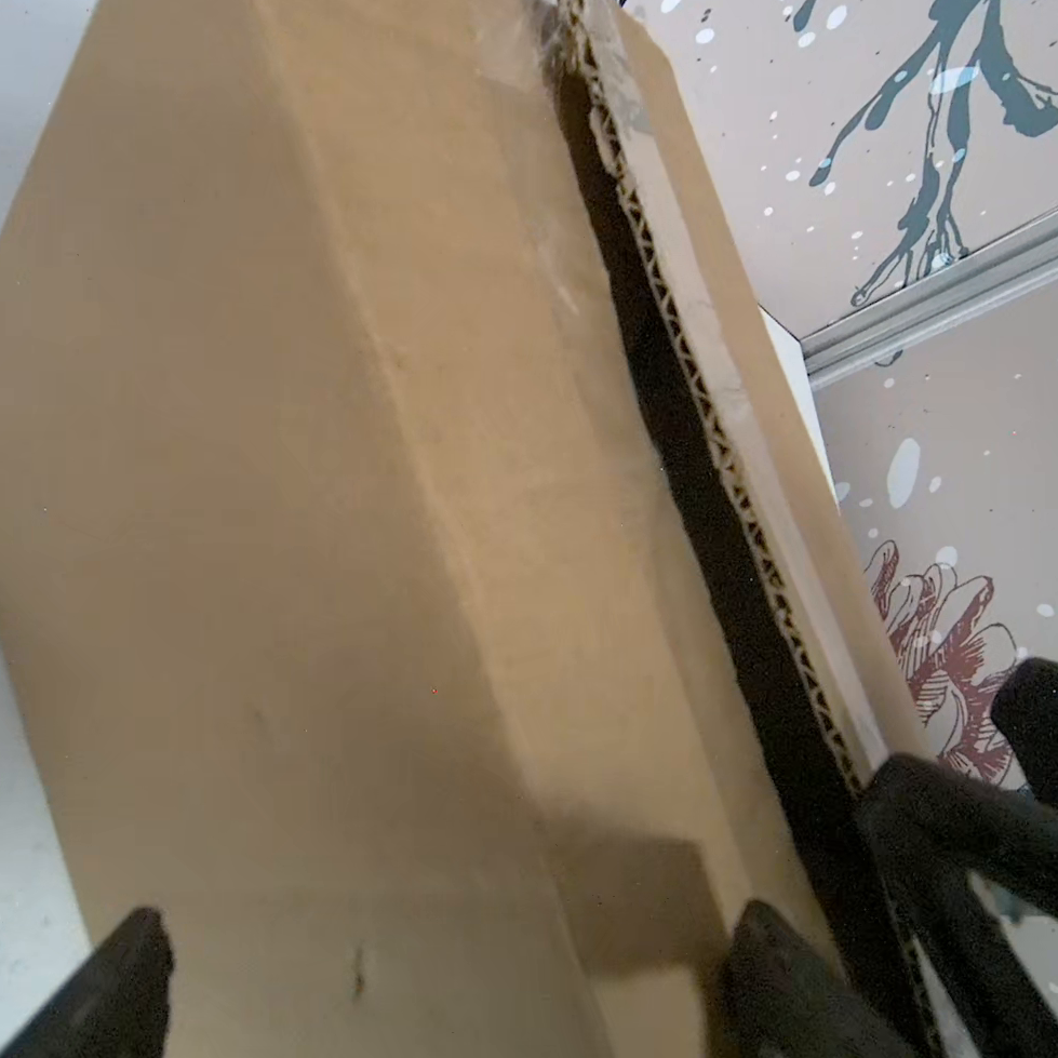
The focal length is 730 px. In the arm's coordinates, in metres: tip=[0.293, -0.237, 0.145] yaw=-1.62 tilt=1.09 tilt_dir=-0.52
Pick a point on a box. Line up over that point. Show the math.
Box: at (392, 721)
Spot straight below the gripper: (436, 939)
Gap right in the picture ≈ -0.013 m
Gap up in the picture ≈ 0.023 m
Picture right, in the arm's axes = (cos(yaw), sin(yaw)) = (cos(-1.62), sin(-1.62)) = (-0.049, -0.999)
Picture up, in the arm's axes = (-sin(yaw), cos(yaw)) = (0.999, -0.049)
Move = gap right * picture right + gap up * picture up = -0.013 * (-0.049, -0.999) + 0.023 * (0.999, -0.049) = (0.024, 0.012) m
Target = tip + move = (0.293, -0.237) + (0.024, 0.012) = (0.317, -0.225) m
Length of the move = sqrt(0.024^2 + 0.012^2) = 0.027 m
Lined up to begin with (within 0.02 m)? 0.027 >= 0.02, so no
